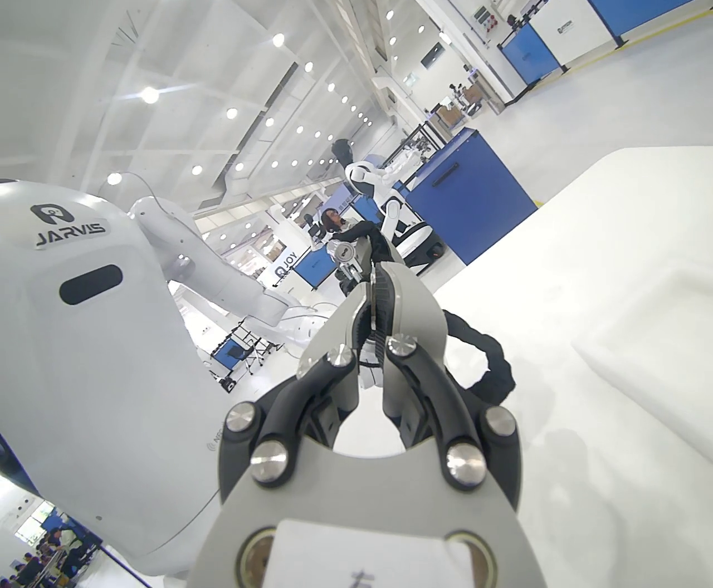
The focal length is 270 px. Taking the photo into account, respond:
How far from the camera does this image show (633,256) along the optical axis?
1.260 ft

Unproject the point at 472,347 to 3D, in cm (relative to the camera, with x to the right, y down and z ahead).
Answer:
(21.7, 12.3, 49.9)

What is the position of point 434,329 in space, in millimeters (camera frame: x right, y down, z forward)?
(29, 18, 100)

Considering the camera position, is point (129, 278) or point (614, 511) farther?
point (129, 278)

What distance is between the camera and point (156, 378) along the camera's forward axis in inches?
12.22

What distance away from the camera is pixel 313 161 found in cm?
613.0

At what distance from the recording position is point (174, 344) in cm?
35.1

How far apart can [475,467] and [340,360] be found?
0.044m

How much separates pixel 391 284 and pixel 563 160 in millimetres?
2872

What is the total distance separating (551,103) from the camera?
3.458 m

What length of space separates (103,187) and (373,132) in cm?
509.7

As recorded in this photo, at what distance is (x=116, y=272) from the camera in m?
0.295

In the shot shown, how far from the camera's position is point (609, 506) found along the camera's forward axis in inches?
8.29

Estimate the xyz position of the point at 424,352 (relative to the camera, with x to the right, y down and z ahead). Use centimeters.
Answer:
(2.2, 2.3, 8.6)

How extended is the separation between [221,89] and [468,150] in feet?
13.609

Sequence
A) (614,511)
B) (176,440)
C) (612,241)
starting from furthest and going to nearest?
(612,241), (176,440), (614,511)

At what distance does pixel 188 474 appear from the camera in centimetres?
30.0

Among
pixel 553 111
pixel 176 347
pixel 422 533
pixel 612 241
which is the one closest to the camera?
pixel 422 533

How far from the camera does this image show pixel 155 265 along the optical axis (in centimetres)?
36.9

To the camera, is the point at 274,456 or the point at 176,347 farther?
the point at 176,347

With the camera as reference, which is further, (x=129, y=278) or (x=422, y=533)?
(x=129, y=278)

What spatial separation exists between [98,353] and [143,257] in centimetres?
13.6

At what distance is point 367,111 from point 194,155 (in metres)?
4.013
